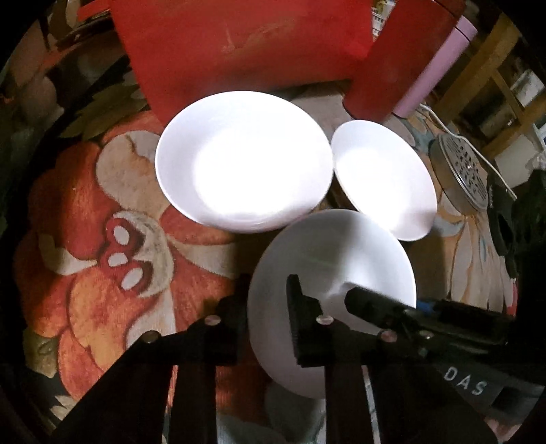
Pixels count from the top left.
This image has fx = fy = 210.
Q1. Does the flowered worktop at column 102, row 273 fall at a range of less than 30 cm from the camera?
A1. yes

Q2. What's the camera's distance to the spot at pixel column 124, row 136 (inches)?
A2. 6.5 in

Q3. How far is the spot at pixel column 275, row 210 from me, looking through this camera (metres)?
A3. 0.146 m

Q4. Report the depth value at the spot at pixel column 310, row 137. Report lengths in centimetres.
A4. 13.7 cm

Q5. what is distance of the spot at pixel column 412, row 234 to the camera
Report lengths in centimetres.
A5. 13.2 cm

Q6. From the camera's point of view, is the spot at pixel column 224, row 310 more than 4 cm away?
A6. yes

